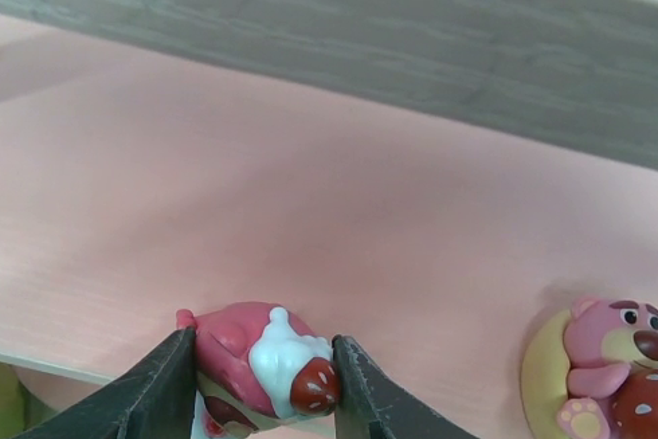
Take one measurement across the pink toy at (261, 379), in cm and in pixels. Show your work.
Actual span ≈ 3.2 cm
Edge pixels: (250, 303), (269, 429)
Span in pixels = √((269 - 250)² + (429 - 303)²) = 127 px
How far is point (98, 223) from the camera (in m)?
0.199
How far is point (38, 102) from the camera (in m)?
0.219
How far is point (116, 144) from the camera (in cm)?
21.5
